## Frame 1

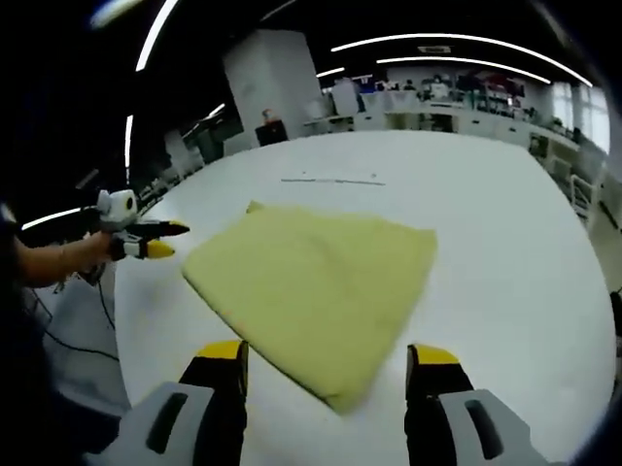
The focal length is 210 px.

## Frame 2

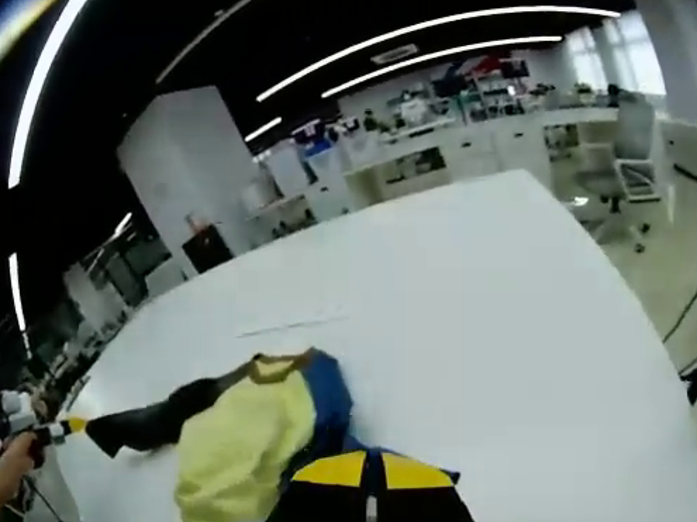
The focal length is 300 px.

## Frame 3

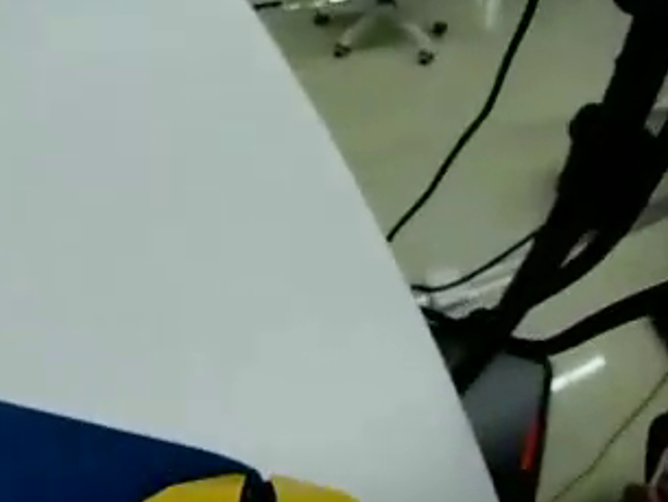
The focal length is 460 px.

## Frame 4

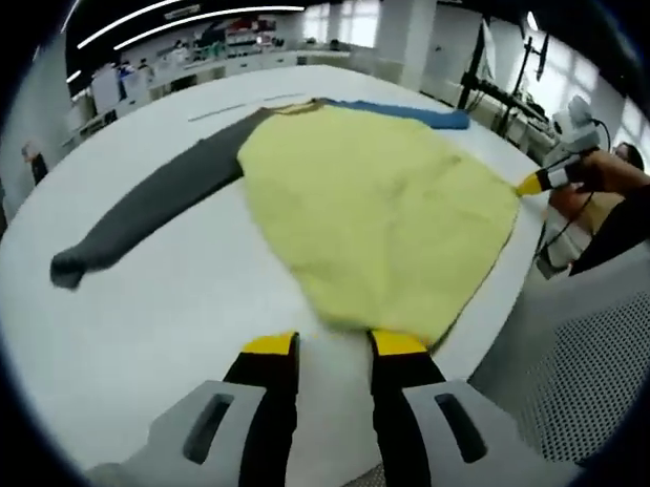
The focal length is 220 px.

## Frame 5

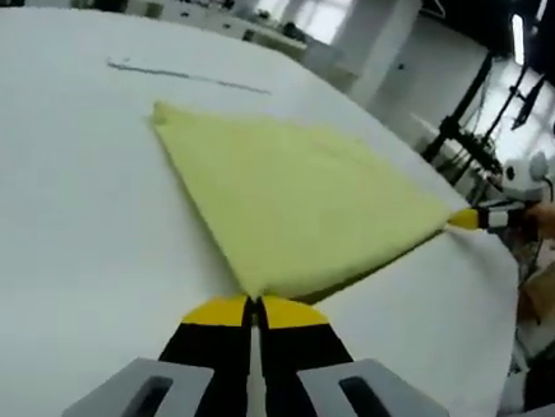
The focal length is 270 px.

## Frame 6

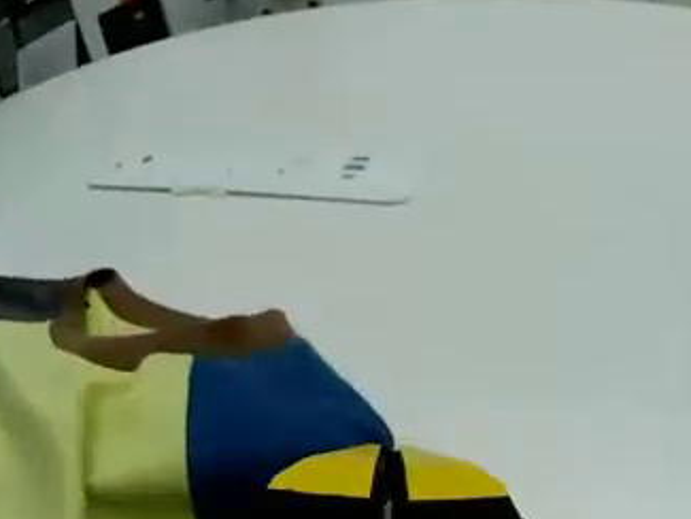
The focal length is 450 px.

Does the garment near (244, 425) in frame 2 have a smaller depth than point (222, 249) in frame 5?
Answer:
No
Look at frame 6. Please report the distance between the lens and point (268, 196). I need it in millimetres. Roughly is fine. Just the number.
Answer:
265
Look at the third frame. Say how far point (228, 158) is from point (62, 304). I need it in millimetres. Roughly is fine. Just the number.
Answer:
119
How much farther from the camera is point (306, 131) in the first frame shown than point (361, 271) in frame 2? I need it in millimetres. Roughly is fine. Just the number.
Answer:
2093
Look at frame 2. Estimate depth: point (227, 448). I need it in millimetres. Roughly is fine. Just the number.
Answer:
294
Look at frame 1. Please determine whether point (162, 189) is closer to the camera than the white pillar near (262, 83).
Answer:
No
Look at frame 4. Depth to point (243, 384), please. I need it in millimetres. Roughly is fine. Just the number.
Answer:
64
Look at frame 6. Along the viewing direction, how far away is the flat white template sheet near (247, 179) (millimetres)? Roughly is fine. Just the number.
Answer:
288
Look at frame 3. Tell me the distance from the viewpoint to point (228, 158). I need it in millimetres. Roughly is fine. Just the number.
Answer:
247
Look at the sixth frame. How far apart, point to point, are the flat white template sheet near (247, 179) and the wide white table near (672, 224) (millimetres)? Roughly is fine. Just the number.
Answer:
251
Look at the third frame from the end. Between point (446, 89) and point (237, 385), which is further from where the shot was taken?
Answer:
point (446, 89)
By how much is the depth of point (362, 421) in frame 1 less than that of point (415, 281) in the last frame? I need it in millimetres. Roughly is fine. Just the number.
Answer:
81
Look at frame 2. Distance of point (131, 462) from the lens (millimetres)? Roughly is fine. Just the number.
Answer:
374
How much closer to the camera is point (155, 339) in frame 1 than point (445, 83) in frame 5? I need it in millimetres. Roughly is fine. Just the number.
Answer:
3445
